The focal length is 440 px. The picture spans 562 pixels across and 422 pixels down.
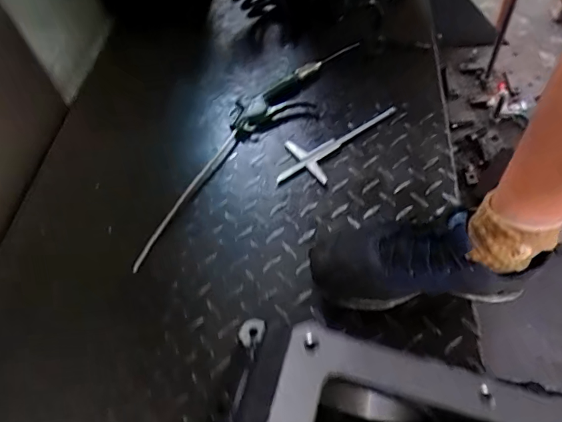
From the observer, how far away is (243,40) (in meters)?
0.804

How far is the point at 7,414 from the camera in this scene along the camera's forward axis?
478 mm

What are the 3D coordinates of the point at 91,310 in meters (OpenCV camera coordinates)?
(-0.232, 0.122, 0.533)

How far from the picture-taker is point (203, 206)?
61.0 cm

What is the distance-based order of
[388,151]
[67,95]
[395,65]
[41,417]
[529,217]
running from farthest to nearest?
[67,95] → [395,65] → [388,151] → [41,417] → [529,217]

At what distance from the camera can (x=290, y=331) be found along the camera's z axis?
0.269m

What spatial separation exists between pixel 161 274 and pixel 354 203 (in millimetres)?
271

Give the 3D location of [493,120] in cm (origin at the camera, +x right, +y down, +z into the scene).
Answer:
(46.1, -19.6, 94.4)

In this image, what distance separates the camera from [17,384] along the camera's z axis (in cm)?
49.5

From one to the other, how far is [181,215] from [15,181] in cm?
44.8

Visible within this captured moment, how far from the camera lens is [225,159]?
0.649 m

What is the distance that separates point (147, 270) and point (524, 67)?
949mm

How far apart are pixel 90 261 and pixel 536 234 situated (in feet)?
1.687

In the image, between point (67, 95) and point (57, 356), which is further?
point (67, 95)

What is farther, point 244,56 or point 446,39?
point 446,39

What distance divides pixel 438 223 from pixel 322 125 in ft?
0.925

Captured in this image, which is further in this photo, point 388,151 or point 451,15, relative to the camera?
point 451,15

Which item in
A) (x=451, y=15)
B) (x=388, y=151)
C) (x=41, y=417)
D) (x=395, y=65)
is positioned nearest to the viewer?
(x=41, y=417)

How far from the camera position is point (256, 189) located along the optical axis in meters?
0.620

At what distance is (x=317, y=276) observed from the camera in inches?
18.80

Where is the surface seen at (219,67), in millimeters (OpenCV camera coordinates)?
(-108, -251, 761)

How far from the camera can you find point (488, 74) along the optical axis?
3.272 feet

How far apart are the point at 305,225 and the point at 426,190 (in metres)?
0.171
